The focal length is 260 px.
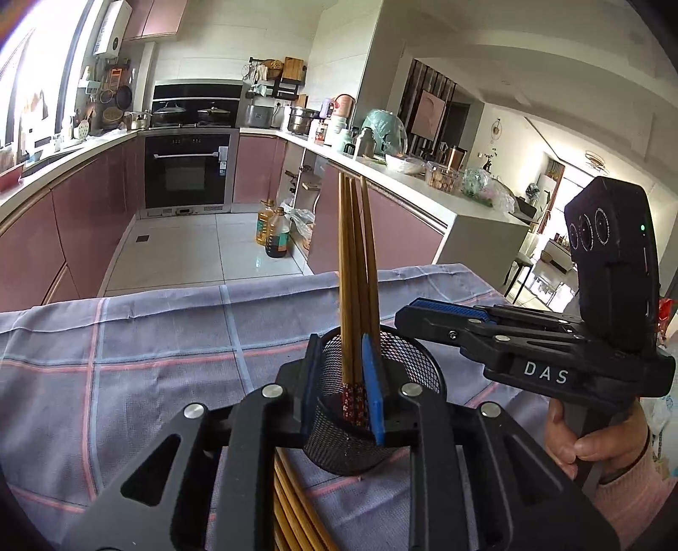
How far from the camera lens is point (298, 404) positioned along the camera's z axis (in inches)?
3.02

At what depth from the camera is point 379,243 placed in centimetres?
94.7

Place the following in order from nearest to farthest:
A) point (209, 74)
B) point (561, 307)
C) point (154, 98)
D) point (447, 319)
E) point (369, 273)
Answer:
point (447, 319) < point (369, 273) < point (154, 98) < point (209, 74) < point (561, 307)

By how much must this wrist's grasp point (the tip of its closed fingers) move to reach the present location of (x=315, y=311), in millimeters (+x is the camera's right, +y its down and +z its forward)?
(-32, 11, 188)

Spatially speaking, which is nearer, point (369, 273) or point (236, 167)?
point (369, 273)

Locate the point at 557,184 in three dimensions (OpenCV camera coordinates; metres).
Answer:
(5.502, -2.296, 4.636)

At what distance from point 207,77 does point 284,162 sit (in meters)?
1.361

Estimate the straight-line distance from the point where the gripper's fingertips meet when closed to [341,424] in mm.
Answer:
44

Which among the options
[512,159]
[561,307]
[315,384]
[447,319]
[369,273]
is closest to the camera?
[315,384]

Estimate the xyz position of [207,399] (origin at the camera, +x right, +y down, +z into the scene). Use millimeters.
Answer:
(-119, 111, 191)

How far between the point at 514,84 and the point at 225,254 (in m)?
4.032

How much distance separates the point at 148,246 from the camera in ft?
5.020

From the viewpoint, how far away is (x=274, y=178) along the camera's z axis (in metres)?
2.166

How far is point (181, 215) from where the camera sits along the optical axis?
6.584 ft

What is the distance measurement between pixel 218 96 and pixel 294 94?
813mm

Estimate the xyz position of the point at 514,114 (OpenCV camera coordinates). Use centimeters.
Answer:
(346.3, -319.2, 361.6)

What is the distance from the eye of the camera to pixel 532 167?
4.744 m

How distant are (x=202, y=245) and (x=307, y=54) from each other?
226.1 centimetres

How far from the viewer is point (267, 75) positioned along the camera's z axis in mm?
1989

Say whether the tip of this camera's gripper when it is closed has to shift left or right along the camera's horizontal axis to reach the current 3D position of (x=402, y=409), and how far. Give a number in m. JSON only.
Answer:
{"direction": "right", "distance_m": 0.021}

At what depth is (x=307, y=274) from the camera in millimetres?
1638

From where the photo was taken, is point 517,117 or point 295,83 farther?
point 517,117

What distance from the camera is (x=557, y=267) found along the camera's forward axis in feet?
11.298

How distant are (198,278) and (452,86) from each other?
166.79 inches

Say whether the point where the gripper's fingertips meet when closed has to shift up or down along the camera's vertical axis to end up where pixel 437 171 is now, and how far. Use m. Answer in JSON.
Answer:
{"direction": "up", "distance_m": 0.417}

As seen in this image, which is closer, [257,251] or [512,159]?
[257,251]

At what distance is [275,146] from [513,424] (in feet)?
7.865
